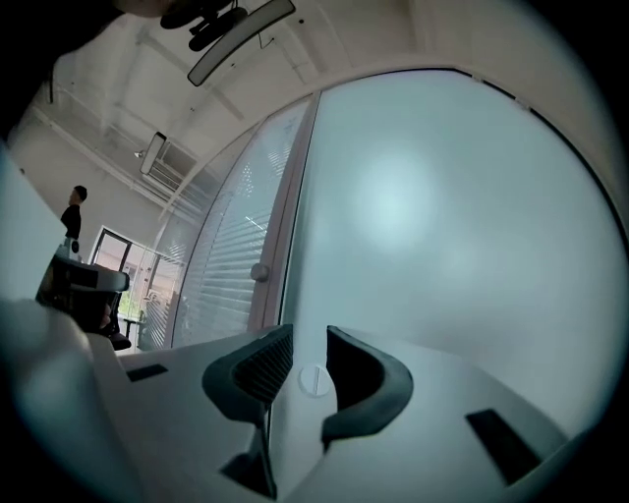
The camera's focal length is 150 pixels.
> Give me the depth of the frosted pane at pixel 443,215. [cm] Answer in a sentence.
From the viewpoint of this photo, the frosted pane at pixel 443,215 is 18.4 centimeters away.
> The point at 218,264 or the point at 232,173, which one's closer? Answer in a sentence.
In this photo, of the point at 232,173 and the point at 218,264, the one closer to the camera is the point at 218,264.
> Measure the straight-line distance from the frosted pane at pixel 443,215 to the point at 436,261. [cm] Answer in a sentence.
The vector from the frosted pane at pixel 443,215 to the point at 436,261 has a length of 7.8 centimeters.
> Depth to the point at 436,261, please. [cm] Answer in a sentence.
In this image, the depth of the point at 436,261 is roughly 17.0 centimeters.
> For the point at 366,324 and the point at 228,146, whose distance to the camera is larger? Answer in a sentence.
Of the point at 366,324 and the point at 228,146, the one with the larger depth is the point at 228,146.
> what is distance of the point at 414,132 to the camera
[cm] Answer in a sentence.
The distance from the camera to the point at 414,132 is 26.4 centimeters.
> For this image, determine the depth of the point at 401,281. [cm] Answer in a sentence.
The camera is separated from the point at 401,281 by 18.4 centimeters.
> How long would a straight line from the point at 228,146 to the point at 401,281 be, in cm? Answer in a sentence.
The point at 228,146 and the point at 401,281 sit about 154.3 centimeters from each other.
